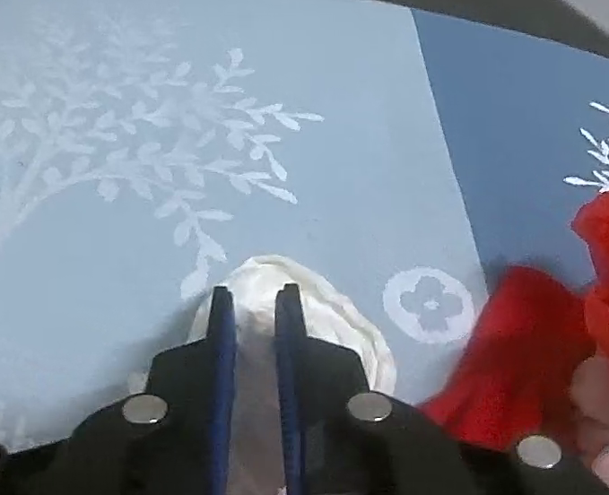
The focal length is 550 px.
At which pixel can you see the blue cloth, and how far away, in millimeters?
[39,178], 192 millimeters

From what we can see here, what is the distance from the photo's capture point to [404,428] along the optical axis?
80 mm

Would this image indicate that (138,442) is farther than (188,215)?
No

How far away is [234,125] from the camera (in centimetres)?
23.2

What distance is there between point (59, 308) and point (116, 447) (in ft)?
0.332

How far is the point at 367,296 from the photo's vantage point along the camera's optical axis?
185mm

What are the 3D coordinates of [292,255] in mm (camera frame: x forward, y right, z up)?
(191, -4, -3)

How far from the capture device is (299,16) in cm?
30.7

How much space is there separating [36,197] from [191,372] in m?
0.128

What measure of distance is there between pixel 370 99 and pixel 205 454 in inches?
8.65

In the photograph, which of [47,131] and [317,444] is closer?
[317,444]

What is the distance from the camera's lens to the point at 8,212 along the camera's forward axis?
0.584ft

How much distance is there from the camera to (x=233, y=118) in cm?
23.5

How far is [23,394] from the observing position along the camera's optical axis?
0.139 metres

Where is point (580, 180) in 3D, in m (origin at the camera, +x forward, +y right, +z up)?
(0.251, 0.140, 0.029)

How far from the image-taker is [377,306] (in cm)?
18.3

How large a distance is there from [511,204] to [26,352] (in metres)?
0.198

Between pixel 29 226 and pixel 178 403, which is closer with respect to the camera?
pixel 178 403
